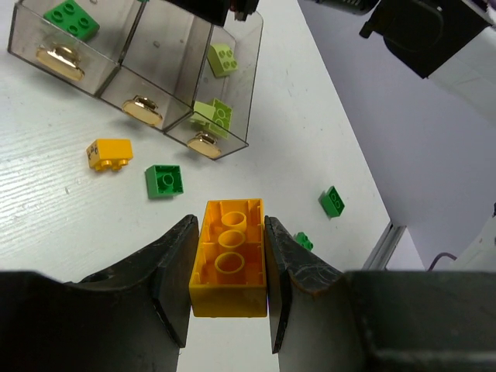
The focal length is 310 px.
Operator: The green brick near (164, 182) would fall on which page of a book spread, right or left, if the image is printed mirrored?
Robot: Right
Operator: Suppose we store range-from-camera for the green brick near (164, 182) and the yellow lego near (228, 282). Which gets the maximum of the two ranges, the green brick near (164, 182) or the yellow lego near (228, 282)?
Robot: The green brick
